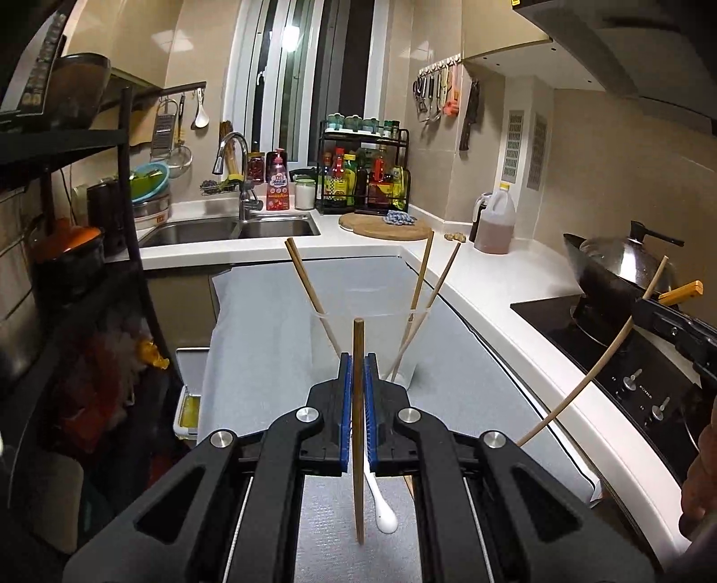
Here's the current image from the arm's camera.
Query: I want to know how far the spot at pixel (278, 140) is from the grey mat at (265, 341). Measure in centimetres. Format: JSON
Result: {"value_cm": 111.4}
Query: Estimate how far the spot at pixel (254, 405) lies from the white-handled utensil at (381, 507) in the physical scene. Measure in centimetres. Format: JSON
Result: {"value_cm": 21.8}
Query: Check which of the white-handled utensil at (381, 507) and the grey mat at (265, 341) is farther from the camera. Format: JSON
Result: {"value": "grey mat"}
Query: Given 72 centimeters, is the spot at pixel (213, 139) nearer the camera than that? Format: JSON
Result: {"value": false}
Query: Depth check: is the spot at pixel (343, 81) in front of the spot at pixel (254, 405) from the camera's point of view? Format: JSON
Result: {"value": false}
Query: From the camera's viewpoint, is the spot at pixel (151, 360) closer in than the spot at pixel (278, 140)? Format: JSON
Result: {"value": true}
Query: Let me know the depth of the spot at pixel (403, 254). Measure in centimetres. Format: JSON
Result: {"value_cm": 82.9}
